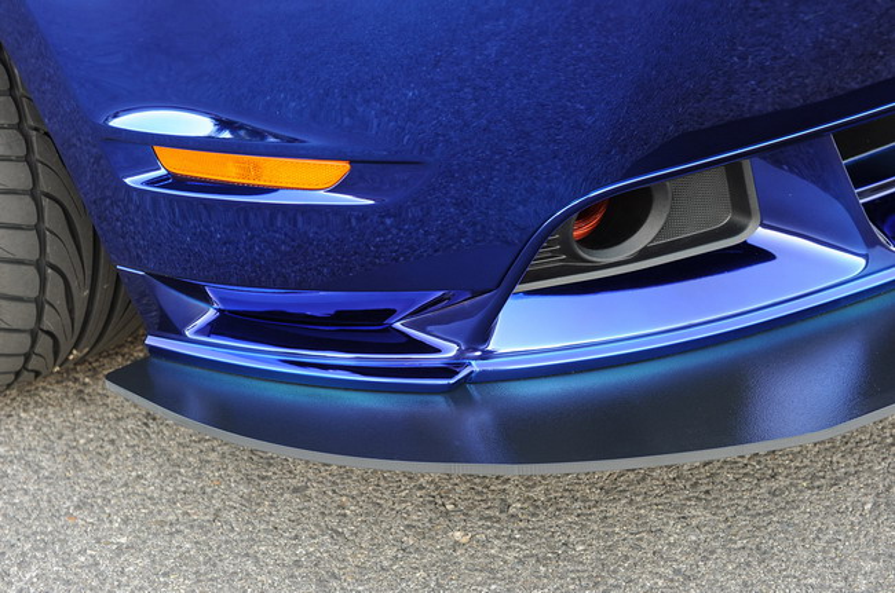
Input: How much does the orange turn signal lens measure along its longest side (metres)?
Output: 0.14m
Input: What's the distance between the front air vent opening located at (x=649, y=227) and the black mesh grille located at (x=696, y=205) (metres)?
Output: 0.04m
Input: depth from camera for the orange turn signal lens
Answer in metres.
Output: 1.19m
